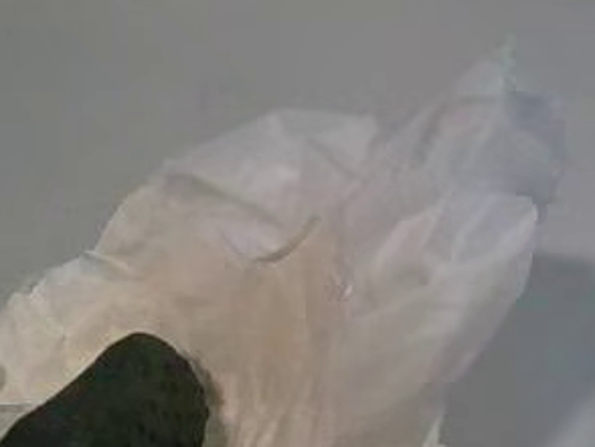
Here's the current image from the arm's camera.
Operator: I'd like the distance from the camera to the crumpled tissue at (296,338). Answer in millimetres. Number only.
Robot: 94
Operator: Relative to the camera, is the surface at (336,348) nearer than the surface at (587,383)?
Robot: yes
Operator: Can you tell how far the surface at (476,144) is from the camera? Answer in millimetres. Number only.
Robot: 92
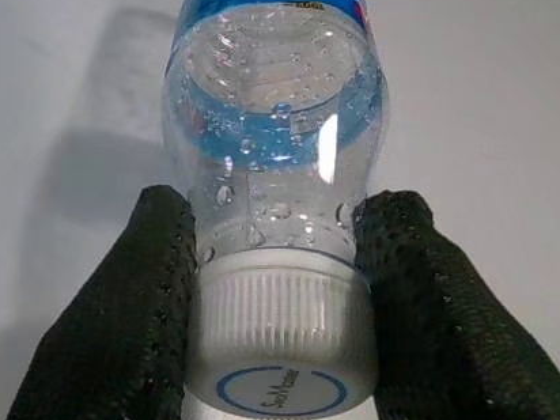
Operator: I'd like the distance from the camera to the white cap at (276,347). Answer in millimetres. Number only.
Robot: 78
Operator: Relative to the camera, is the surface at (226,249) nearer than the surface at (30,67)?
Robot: yes
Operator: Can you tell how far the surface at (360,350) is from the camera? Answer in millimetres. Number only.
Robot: 82
